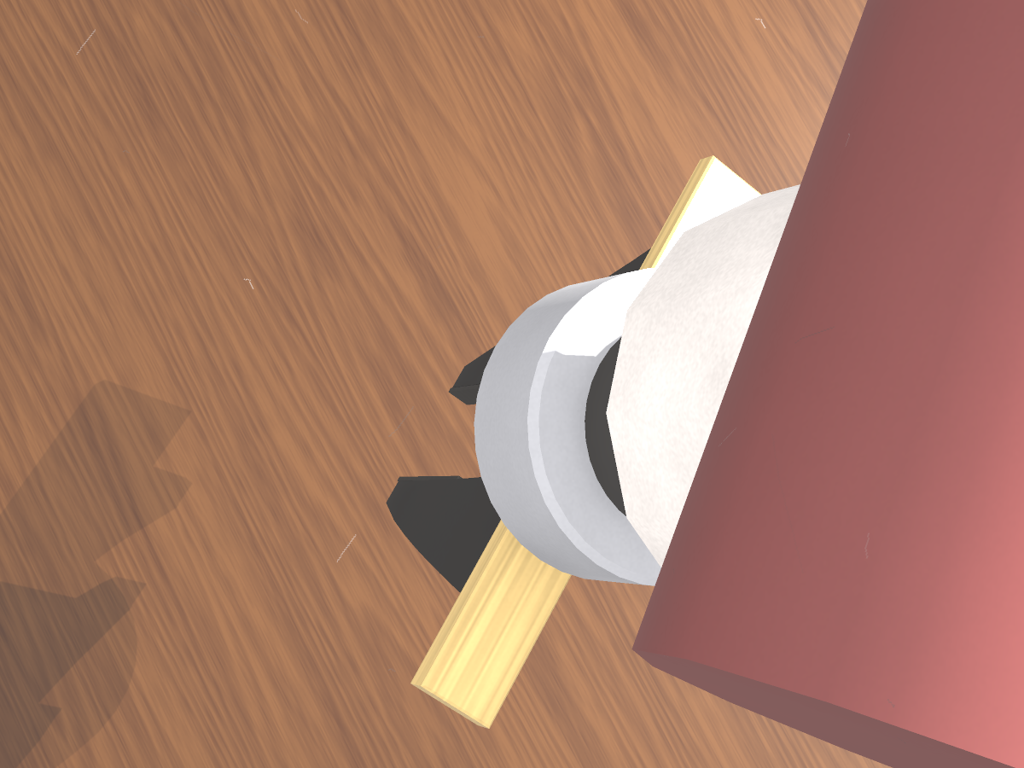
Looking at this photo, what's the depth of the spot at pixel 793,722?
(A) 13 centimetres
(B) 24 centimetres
B
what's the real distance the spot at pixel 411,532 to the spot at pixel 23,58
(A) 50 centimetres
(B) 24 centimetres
B
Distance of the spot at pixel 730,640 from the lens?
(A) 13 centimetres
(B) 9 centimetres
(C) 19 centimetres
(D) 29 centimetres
C
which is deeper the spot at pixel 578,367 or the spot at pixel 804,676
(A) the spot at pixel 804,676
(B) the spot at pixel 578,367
B
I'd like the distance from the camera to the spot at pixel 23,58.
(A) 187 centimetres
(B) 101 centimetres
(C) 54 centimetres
C
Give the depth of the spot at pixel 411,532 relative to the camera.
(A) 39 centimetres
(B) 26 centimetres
A
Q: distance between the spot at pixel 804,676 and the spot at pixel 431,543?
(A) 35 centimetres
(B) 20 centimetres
B
